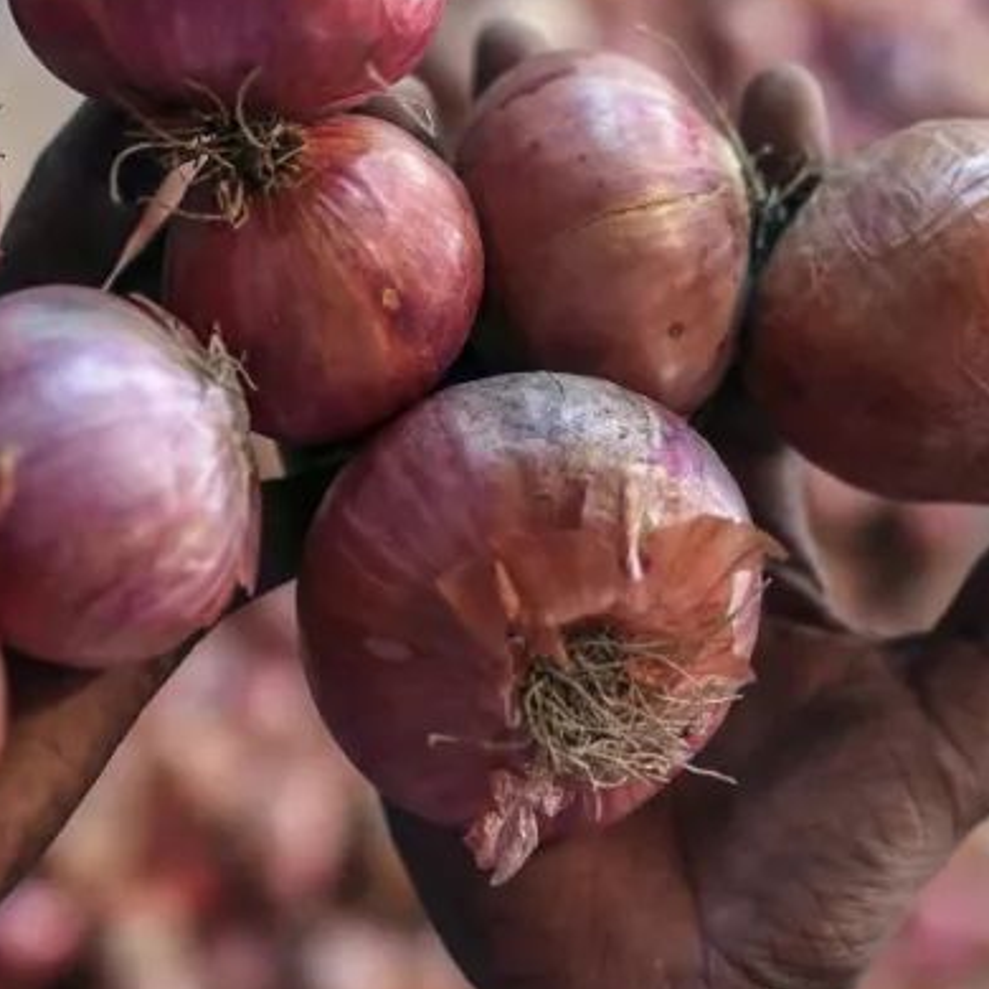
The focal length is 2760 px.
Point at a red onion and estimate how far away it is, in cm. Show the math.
Location: (526, 604)
Edges: (412, 812), (652, 401)
Size in the image = sqrt((652 - 412)^2 + (812 - 401)^2) = 476 px
Actual size: about 6.5 cm
Depth = focal length * actual size / size in the image = 2760 * 6.5 / 476 = 37.7 cm
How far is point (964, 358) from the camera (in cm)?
39.7
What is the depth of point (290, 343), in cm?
38.1
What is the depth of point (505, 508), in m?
0.368
